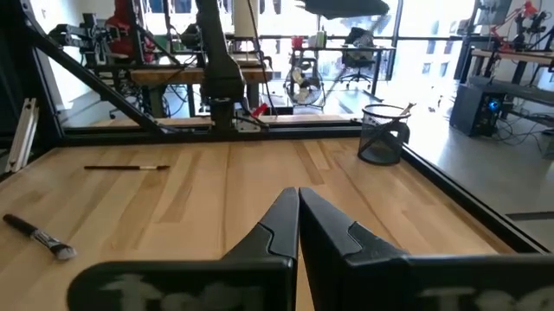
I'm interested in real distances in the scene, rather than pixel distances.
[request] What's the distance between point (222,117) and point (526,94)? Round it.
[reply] 126 in
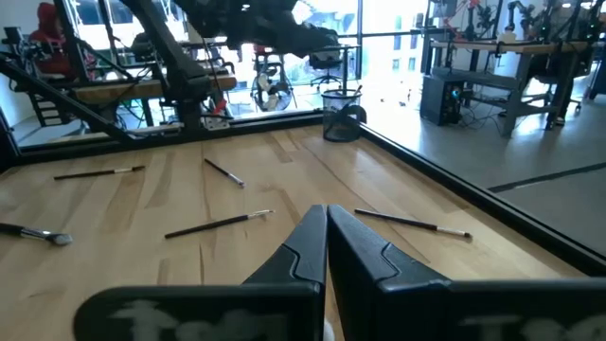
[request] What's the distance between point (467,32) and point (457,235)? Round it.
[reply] 152 in
